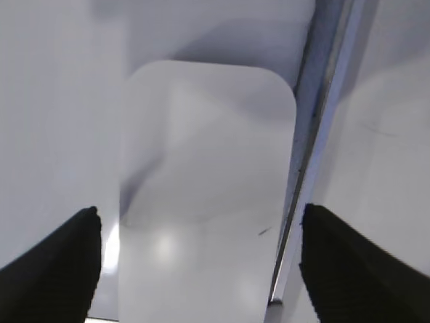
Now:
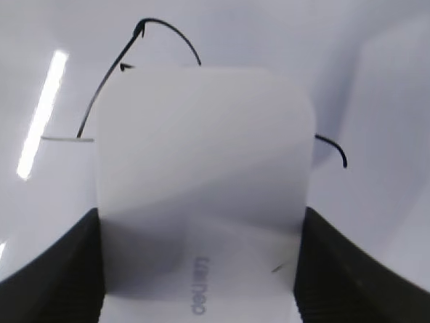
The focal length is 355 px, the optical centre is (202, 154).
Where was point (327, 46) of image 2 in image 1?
out of view
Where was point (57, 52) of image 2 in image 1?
out of view
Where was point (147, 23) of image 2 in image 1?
out of view
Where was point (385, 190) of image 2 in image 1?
out of view
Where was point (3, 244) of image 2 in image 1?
out of view
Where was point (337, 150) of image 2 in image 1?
out of view
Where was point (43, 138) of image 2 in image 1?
out of view
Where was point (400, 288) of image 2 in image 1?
on the gripper
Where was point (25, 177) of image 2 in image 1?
out of view
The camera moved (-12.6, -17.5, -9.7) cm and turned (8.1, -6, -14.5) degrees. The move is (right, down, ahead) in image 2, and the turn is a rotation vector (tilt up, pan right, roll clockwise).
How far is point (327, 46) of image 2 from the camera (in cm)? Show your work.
In image 1: out of view, so can't triangulate
Depth by eye: about 22.4 cm
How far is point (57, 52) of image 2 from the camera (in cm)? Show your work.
In image 1: out of view, so can't triangulate
Depth by eye: about 25.5 cm
